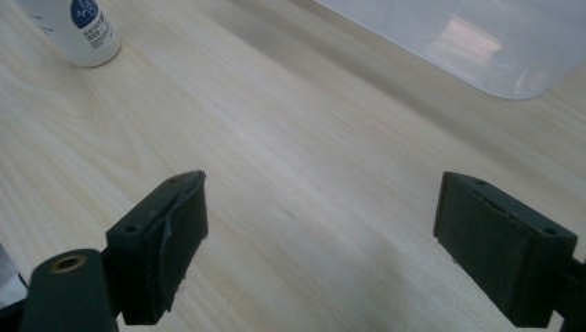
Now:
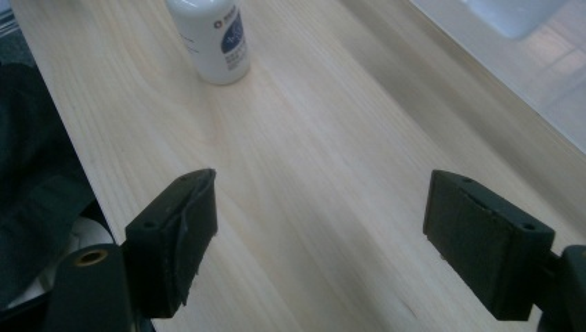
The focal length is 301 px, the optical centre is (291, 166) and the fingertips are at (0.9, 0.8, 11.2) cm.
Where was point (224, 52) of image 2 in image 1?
[80, 27]
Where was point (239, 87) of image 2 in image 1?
[113, 67]
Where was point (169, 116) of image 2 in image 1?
[43, 103]
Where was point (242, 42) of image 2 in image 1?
[99, 18]
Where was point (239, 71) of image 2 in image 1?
[108, 50]
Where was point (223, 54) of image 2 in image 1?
[79, 30]
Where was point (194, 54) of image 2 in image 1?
[51, 35]
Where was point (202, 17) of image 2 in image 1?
out of view
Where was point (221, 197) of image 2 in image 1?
[100, 158]
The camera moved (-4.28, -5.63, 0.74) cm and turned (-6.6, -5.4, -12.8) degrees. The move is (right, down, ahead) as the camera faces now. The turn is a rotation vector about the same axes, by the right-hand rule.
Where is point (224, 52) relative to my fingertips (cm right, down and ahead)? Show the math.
Match in image 1: (80, 27)
Lens distortion: small
Without the rotation = (80, 27) rotated by (6.6, 5.4, 12.8) degrees = (146, -50)
Shift in y = -50 - 52 = -102 px
Pixels from centre = -50 - 166 = -216 px
Depth = (focal length * move down - pixels from centre * move ahead) / shift = (301 * (-5.63) - (-216) * 0.74) / (-102) = (-1694.63 - (-159.84)) / (-102) = -1534.79 / (-102) = 15.0 cm
Right of the camera = (x - centre x) * depth / focal length = (224 - 291) * 15.0 / 301 = -3.3 cm
Down from the camera = (y - centre y) * depth / focal length = (52 - 166) * 15.0 / 301 = -5.7 cm
Offset = (right, down, depth) - fingertips = (-3.3, -5.7, 15.0) - (0.9, 0.8, 11.2) = (-4.2, -6.5, 3.8) cm
Between the fingers? no
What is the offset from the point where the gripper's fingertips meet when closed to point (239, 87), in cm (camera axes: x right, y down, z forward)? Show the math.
Match in image 1: (113, 67)
Lens distortion: small
Without the rotation = (113, 67) rotated by (6.6, 5.4, 12.8) degrees = (171, -2)
Shift in y = -2 - 87 = -89 px
Pixels from centre = -2 - 166 = -168 px
Depth = (focal length * move down - pixels from centre * move ahead) / shift = (301 * (-5.63) - (-168) * 0.74) / (-89) = (-1694.63 - (-124.32)) / (-89) = -1570.31 / (-89) = 17.6 cm
Right of the camera = (x - centre x) * depth / focal length = (239 - 291) * 17.6 / 301 = -3.0 cm
Down from the camera = (y - centre y) * depth / focal length = (87 - 166) * 17.6 / 301 = -4.6 cm
Offset = (right, down, depth) - fingertips = (-3.0, -4.6, 17.6) - (0.9, 0.8, 11.2) = (-3.9, -5.4, 6.4) cm
Between the fingers? no
